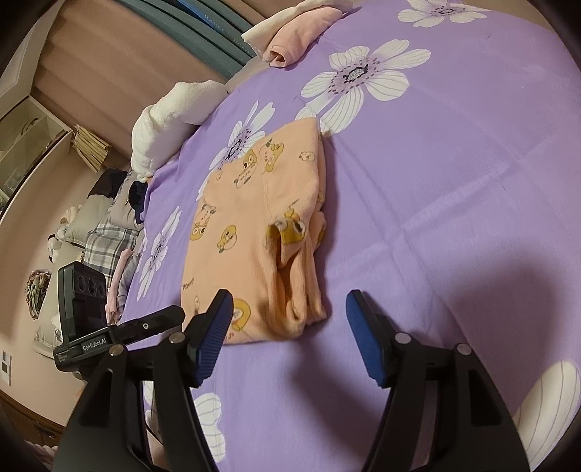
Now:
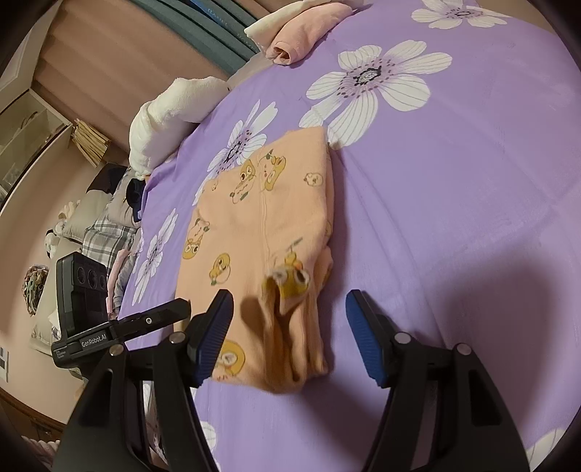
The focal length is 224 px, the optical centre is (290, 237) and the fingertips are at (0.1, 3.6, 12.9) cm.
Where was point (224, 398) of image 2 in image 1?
[230, 362]
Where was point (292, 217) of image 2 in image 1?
[290, 187]
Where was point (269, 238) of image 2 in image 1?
[270, 206]
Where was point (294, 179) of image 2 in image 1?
[290, 158]
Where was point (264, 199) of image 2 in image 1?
[265, 179]
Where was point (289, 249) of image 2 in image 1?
[288, 208]
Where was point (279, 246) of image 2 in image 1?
[279, 209]
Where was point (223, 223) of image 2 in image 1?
[228, 204]
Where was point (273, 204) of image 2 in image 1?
[274, 181]
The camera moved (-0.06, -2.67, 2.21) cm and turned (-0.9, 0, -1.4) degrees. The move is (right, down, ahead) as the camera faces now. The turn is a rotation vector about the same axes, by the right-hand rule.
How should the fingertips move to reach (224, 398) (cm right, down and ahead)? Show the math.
In image 1: (230, 362)
Lens distortion: too large to triangulate
Depth ≈ 13.6 cm
Right of the camera ≈ -5.2 cm
Down from the camera ≈ 12.6 cm
Offset = (right, down, depth) - fingertips = (-5.2, 12.6, 13.6) - (0.1, 3.6, 12.9) = (-5.3, 9.0, 0.7) cm
Would the fingertips close on that exact spot? no
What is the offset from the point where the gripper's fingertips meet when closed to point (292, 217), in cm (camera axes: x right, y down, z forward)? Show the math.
In image 1: (290, 187)
Lens distortion: small
Corrected for the turn = (290, 187) rotated by (0.9, 0, 1.4) degrees = (291, 183)
Parallax in y = 183 - 217 = -34 px
Pixels from centre = 183 - 237 = -54 px
Depth = (focal length * move down - pixels from centre * move ahead) / parallax = (224 * (-2.67) - (-54) * 2.21) / (-34) = (-598.08 - (-119.34)) / (-34) = -478.74 / (-34) = 14.1 cm
Right of the camera = (x - centre x) * depth / focal length = (292 - 290) * 14.1 / 224 = 0.1 cm
Down from the camera = (y - centre y) * depth / focal length = (217 - 237) * 14.1 / 224 = -1.3 cm
Offset = (right, down, depth) - fingertips = (0.1, -1.3, 14.1) - (0.1, 3.6, 12.9) = (0.0, -4.9, 1.2) cm
Would the fingertips close on that exact spot? no
